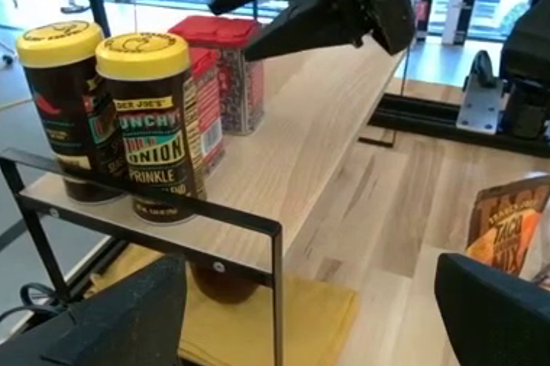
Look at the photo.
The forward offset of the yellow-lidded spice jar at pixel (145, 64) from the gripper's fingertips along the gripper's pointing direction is 150 mm.
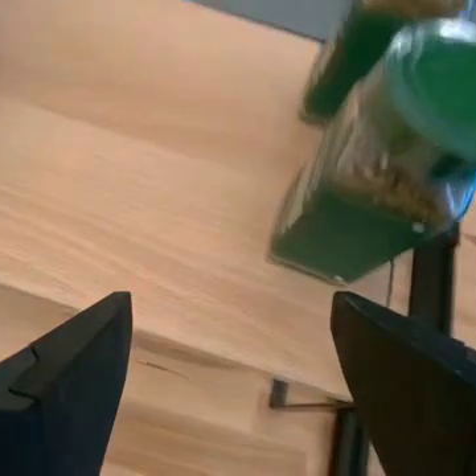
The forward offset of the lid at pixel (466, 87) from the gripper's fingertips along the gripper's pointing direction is 31 mm.
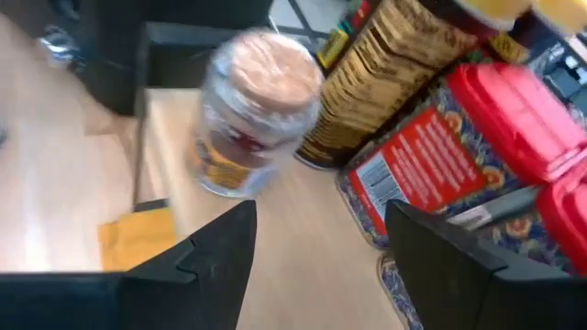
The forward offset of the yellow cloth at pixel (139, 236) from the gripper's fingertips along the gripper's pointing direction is 100 mm.
